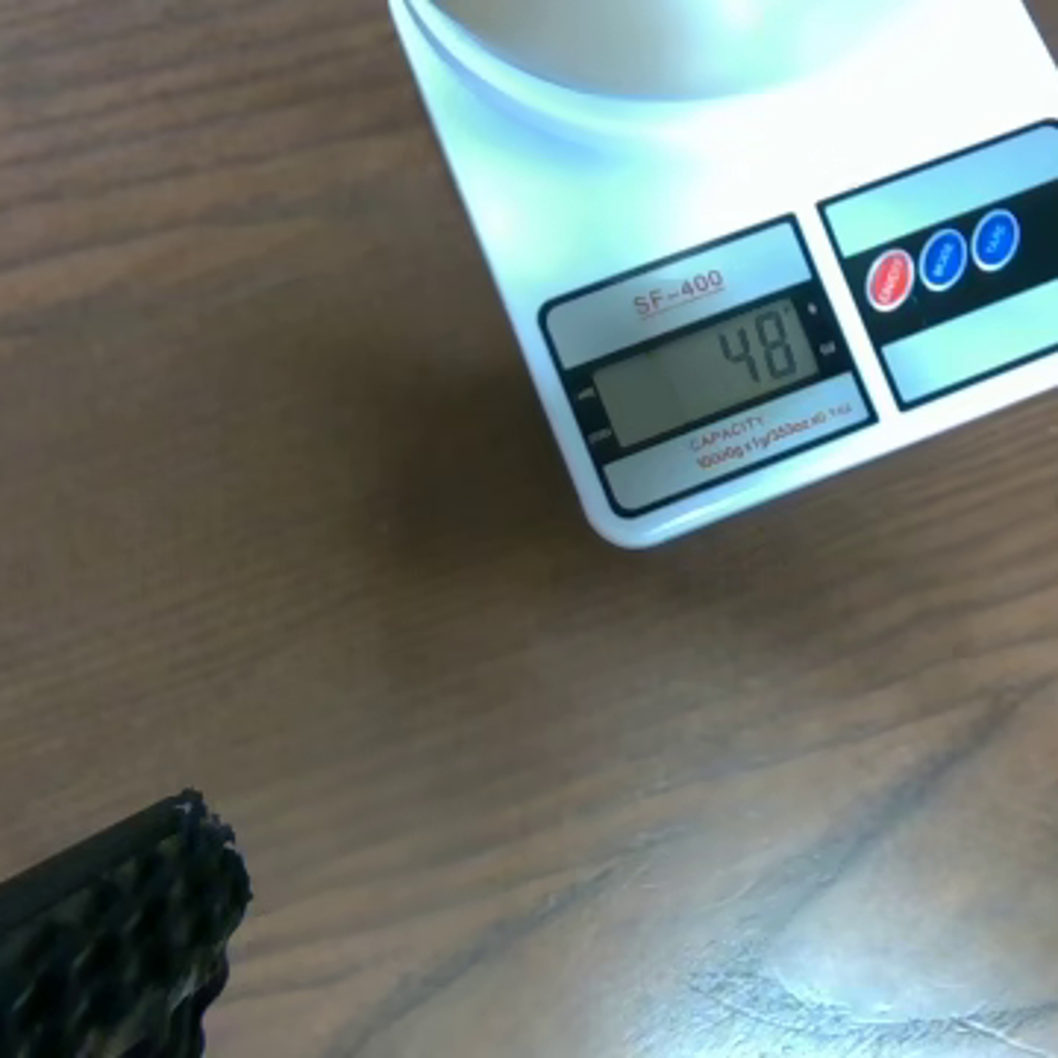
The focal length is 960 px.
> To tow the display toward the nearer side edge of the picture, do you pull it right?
yes
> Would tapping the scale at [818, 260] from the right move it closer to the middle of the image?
yes
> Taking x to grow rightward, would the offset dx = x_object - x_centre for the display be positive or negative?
positive
